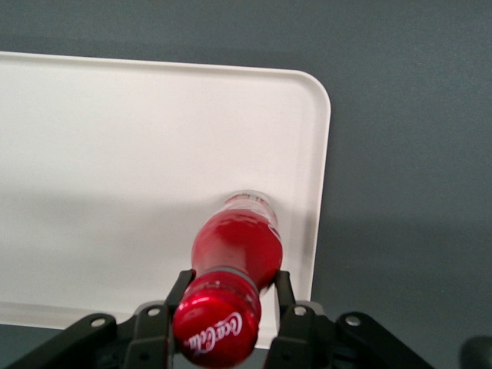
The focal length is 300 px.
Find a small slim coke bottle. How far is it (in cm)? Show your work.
Location: (236, 253)
Opposite edges: (193, 267), (262, 289)
Apparent size = √((262 − 193)² + (289 − 267)²) = 72 px
Real size ≈ 3.5 cm
Distance = focal length × real size ÷ apparent size = 300 × 3.5 ÷ 72 = 14.6 cm
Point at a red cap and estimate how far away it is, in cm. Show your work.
Location: (216, 322)
Opposite edges: (175, 313), (258, 325)
Apparent size = √((258 − 175)² + (325 − 313)²) = 84 px
Real size ≈ 3.0 cm
Distance = focal length × real size ÷ apparent size = 300 × 3.0 ÷ 84 = 10.7 cm
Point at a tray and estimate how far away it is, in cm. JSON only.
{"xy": [124, 151], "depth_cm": 28.1}
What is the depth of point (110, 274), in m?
0.300
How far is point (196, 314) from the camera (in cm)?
10.0
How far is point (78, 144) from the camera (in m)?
0.281
